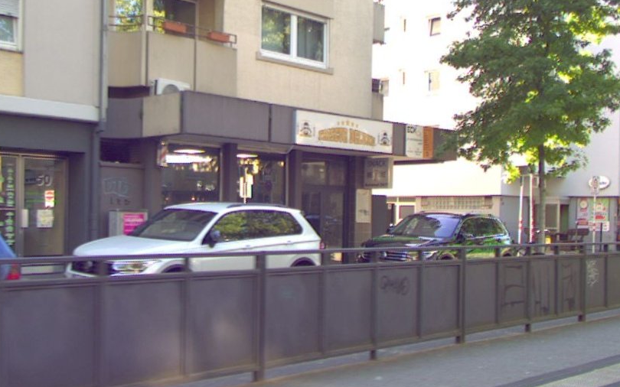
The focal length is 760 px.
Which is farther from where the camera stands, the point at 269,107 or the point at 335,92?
the point at 335,92

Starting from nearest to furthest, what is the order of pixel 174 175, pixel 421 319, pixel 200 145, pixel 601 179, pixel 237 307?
pixel 237 307, pixel 421 319, pixel 200 145, pixel 174 175, pixel 601 179

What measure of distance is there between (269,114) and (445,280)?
904 cm

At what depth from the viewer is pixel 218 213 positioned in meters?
11.1

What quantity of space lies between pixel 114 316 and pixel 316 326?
1998mm

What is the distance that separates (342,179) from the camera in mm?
21546

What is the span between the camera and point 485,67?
21.7 m

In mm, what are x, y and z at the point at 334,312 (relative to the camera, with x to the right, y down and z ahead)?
(185, 945, 6333)

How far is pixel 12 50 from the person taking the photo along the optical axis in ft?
44.3

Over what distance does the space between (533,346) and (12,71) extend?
1028cm

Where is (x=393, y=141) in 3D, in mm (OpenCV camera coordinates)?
(1961, -1198, 19100)

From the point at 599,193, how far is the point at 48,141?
2998cm

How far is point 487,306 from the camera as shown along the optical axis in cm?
821

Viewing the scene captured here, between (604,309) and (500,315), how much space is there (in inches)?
133

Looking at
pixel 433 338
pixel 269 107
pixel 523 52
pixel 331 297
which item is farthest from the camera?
pixel 523 52

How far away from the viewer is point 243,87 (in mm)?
17826

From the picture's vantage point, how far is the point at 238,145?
17675mm

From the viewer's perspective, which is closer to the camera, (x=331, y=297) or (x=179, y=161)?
(x=331, y=297)

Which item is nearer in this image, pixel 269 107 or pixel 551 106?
pixel 269 107

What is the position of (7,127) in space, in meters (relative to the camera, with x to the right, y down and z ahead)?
(-5.60, -1.19, 13.45)

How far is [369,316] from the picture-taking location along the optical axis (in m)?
6.68

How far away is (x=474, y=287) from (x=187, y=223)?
4464 mm

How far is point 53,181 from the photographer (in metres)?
15.6
